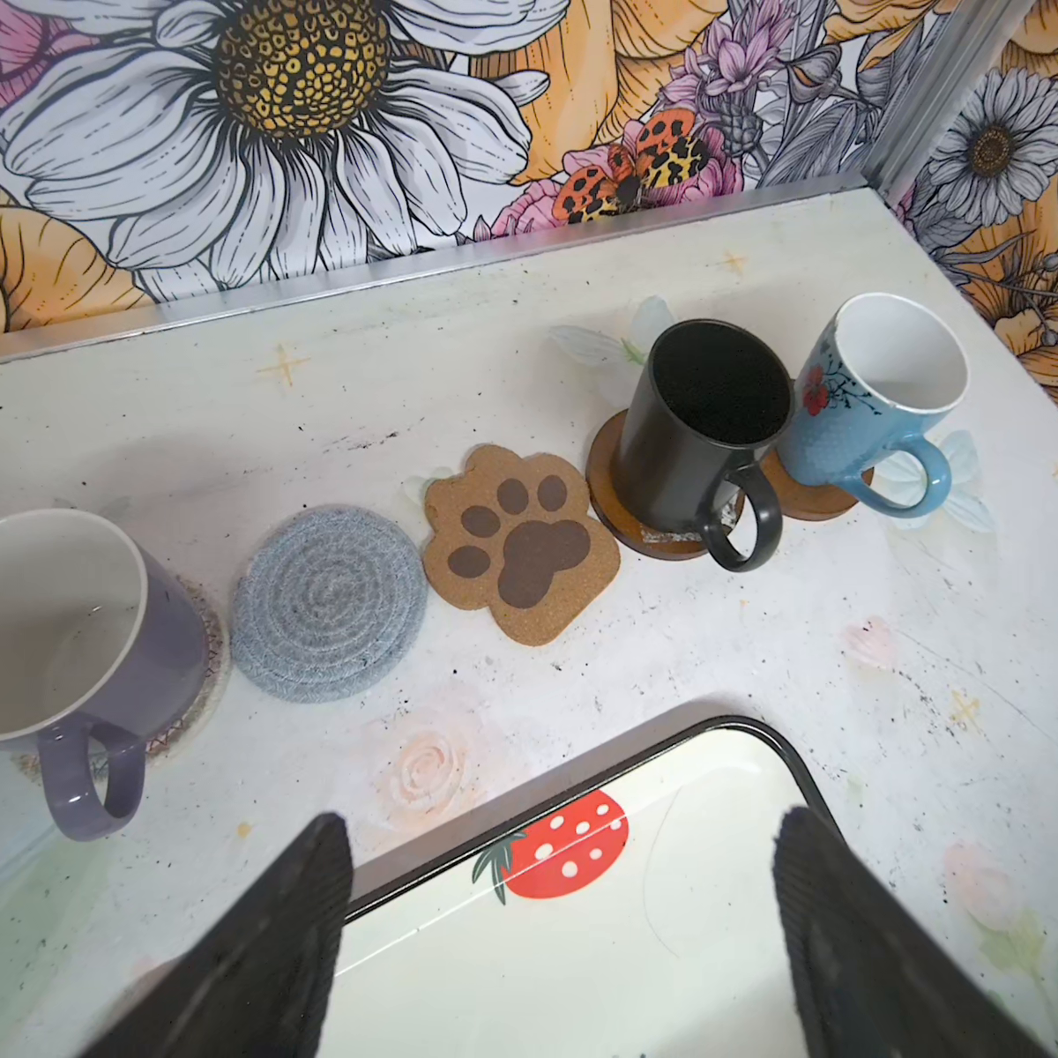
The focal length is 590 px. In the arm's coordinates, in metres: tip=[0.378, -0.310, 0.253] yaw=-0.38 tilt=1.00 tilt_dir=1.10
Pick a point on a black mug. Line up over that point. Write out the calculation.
Black mug: at (715, 394)
Going straight down, the gripper lands at: (496, 871)
Offset right in the picture ≈ 0.121 m
Offset up in the picture ≈ 0.243 m
Picture right, in the arm's axes = (cos(yaw), sin(yaw)) = (cos(-0.38), sin(-0.38)) = (0.929, -0.371)
Picture up, in the arm's axes = (-sin(yaw), cos(yaw)) = (0.371, 0.929)
Move = offset right * picture right + offset up * picture up = 0.121 * (0.929, -0.371) + 0.243 * (0.371, 0.929) = (0.203, 0.181) m
Target = tip + move = (0.378, -0.310) + (0.203, 0.181) = (0.581, -0.129) m
Distance to move = sqrt(0.203^2 + 0.181^2) = 0.272 m
Lined up to begin with (within 0.02 m)? 0.272 >= 0.02, so no
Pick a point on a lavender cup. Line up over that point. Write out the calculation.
Lavender cup: at (51, 570)
Going straight down, the gripper lands at: (496, 871)
Offset right in the picture ≈ -0.211 m
Offset up in the picture ≈ 0.112 m
Picture right, in the arm's axes = (cos(yaw), sin(yaw)) = (cos(-0.38), sin(-0.38)) = (0.929, -0.371)
Picture up, in the arm's axes = (-sin(yaw), cos(yaw)) = (0.371, 0.929)
Move = offset right * picture right + offset up * picture up = -0.211 * (0.929, -0.371) + 0.112 * (0.371, 0.929) = (-0.154, 0.182) m
Target = tip + move = (0.378, -0.310) + (-0.154, 0.182) = (0.224, -0.128) m
Distance to move = sqrt((-0.154)^2 + 0.182^2) = 0.238 m
Lined up to begin with (within 0.02 m)? 0.238 >= 0.02, so no
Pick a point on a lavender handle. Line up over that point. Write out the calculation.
Lavender handle: at (86, 817)
Going straight down, the gripper lands at: (496, 871)
Offset right in the picture ≈ -0.157 m
Offset up in the picture ≈ 0.016 m
Picture right, in the arm's axes = (cos(yaw), sin(yaw)) = (cos(-0.38), sin(-0.38)) = (0.929, -0.371)
Picture up, in the arm's axes = (-sin(yaw), cos(yaw)) = (0.371, 0.929)
Move = offset right * picture right + offset up * picture up = -0.157 * (0.929, -0.371) + 0.016 * (0.371, 0.929) = (-0.140, 0.073) m
Target = tip + move = (0.378, -0.310) + (-0.140, 0.073) = (0.238, -0.237) m
Distance to move = sqrt((-0.140)^2 + 0.073^2) = 0.158 m
Lined up to begin with (within 0.02 m)? 0.158 >= 0.02, so no
